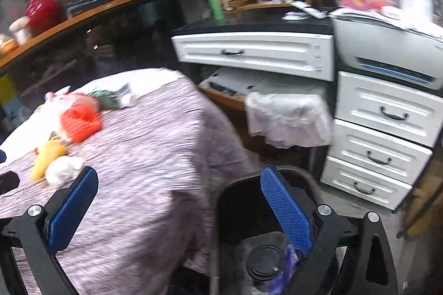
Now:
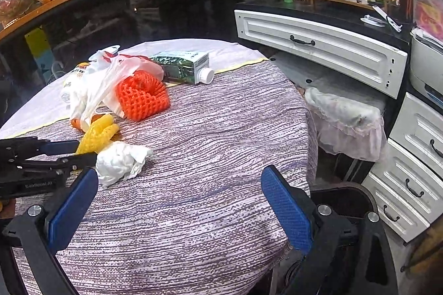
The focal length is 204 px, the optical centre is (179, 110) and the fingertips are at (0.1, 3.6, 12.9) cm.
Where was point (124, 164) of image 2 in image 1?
[67, 171]
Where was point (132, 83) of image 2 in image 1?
[71, 114]
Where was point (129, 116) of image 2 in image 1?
[73, 139]
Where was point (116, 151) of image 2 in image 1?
[60, 163]
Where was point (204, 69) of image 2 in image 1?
[126, 95]
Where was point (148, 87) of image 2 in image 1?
[83, 115]
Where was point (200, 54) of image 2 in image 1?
[123, 83]
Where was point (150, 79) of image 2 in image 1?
[84, 109]
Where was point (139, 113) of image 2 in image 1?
[79, 135]
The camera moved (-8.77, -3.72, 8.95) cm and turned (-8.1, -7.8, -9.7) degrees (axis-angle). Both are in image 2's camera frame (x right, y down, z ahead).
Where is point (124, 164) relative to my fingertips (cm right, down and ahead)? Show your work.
In image 1: (67, 171)
Lens distortion: too large to triangulate
Estimated depth ≈ 21.0 cm
Right of the camera ≈ -5.9 cm
Down from the camera ≈ 5.9 cm
Offset = (right, down, depth) - fingertips = (-5.9, 5.9, 21.0) - (0.1, 3.6, 12.9) = (-6.0, 2.3, 8.1) cm
Between the fingers? no
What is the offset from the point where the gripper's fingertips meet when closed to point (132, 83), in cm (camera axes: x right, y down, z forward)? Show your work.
In image 1: (71, 114)
Lens distortion: too large to triangulate
Estimated depth ≈ 29.1 cm
Right of the camera ≈ -6.8 cm
Down from the camera ≈ -4.0 cm
Offset = (right, down, depth) - fingertips = (-6.8, -4.0, 29.1) - (0.1, 3.6, 12.9) = (-6.9, -7.6, 16.2) cm
Between the fingers? no
